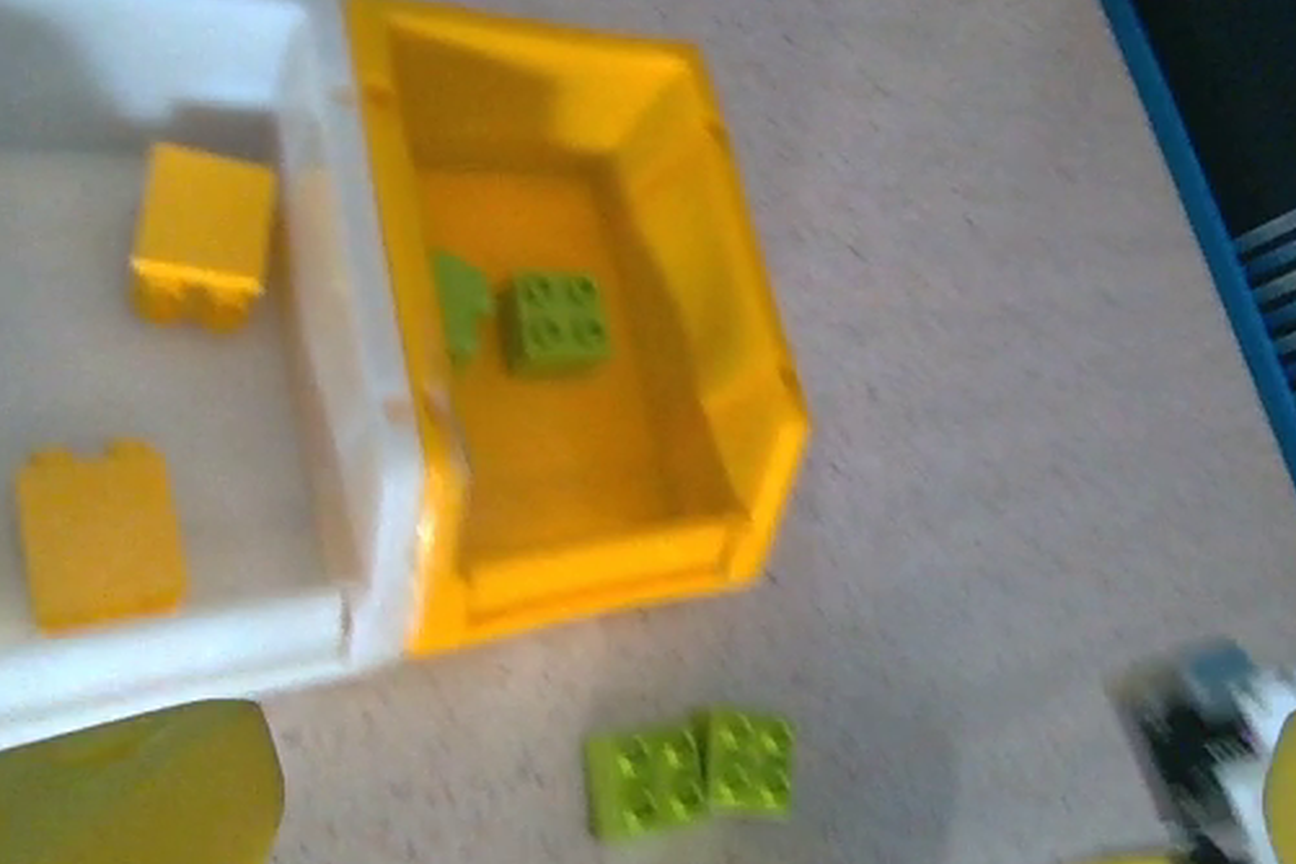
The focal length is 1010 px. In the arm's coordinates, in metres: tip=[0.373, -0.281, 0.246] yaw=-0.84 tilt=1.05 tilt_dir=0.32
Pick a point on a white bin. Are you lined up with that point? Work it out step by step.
White bin: pixel (109, 16)
Going straight down, the gripper lands at: (289, 824)
Offset right in the image ≈ -0.091 m
Offset up in the image ≈ 0.183 m
Image right, in the arm's axes = (cos(yaw), sin(yaw)) = (cos(-0.84), sin(-0.84)) = (0.667, -0.745)
Image up, in the arm's axes = (-sin(yaw), cos(yaw)) = (0.745, 0.667)
Move = offset right × image right + offset up × image up = -0.091 × (0.667, -0.745) + 0.183 × (0.745, 0.667) = (0.076, 0.190) m
Target = tip + move = (0.373, -0.281) + (0.076, 0.190) = (0.449, -0.091) m
Length of the move = √(0.076² + 0.190²) = 0.205 m
Lined up (within 0.02 m)? 0.205 ≥ 0.02, so no
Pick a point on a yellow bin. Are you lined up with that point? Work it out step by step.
Yellow bin: pixel (606, 560)
Going straight down, the gripper lands at: (289, 824)
Offset right in the image ≈ 0.068 m
Offset up in the image ≈ 0.075 m
Image right, in the arm's axes = (cos(yaw), sin(yaw)) = (cos(-0.84), sin(-0.84)) = (0.667, -0.745)
Image up, in the arm's axes = (-sin(yaw), cos(yaw)) = (0.745, 0.667)
Move = offset right × image right + offset up × image up = 0.068 × (0.667, -0.745) + 0.075 × (0.745, 0.667) = (0.101, -0.001) m
Target = tip + move = (0.373, -0.281) + (0.101, -0.001) = (0.474, -0.282) m
Length of the move = √(0.101² + (-0.001)²) = 0.101 m
Lined up (within 0.02 m)? 0.101 ≥ 0.02, so no
